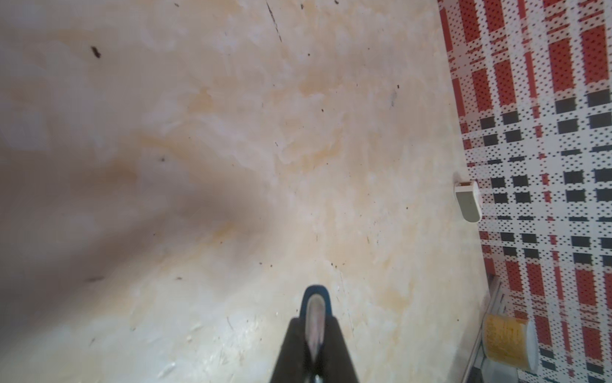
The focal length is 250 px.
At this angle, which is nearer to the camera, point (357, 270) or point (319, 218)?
point (319, 218)

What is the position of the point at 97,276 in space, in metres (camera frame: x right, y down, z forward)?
(-0.092, 0.035, 0.114)

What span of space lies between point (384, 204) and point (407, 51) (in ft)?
0.62

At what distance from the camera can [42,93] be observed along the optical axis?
106mm

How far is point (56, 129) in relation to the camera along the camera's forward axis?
0.11 meters

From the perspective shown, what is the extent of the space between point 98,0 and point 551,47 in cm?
53.5

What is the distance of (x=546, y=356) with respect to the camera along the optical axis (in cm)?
52.1

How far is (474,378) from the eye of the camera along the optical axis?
38.2 cm

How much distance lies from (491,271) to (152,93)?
26.27 inches

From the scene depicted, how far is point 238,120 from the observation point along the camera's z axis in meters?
0.16

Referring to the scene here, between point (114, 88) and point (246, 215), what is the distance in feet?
0.29

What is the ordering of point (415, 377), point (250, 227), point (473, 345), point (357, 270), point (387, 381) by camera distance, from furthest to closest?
point (473, 345) → point (415, 377) → point (387, 381) → point (357, 270) → point (250, 227)

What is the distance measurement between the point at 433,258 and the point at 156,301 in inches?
12.56

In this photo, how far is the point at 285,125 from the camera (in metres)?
0.18

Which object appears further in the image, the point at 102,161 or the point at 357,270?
the point at 357,270

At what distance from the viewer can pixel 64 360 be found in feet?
0.35

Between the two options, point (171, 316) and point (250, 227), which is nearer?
point (171, 316)

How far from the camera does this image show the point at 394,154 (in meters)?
0.28

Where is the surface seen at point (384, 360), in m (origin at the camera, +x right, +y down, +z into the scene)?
(0.079, 0.157, 0.248)

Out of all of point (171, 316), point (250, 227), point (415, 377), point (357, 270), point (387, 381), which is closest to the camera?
point (171, 316)

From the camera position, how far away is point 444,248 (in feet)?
1.16

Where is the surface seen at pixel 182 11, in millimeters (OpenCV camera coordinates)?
(-69, -94, 142)
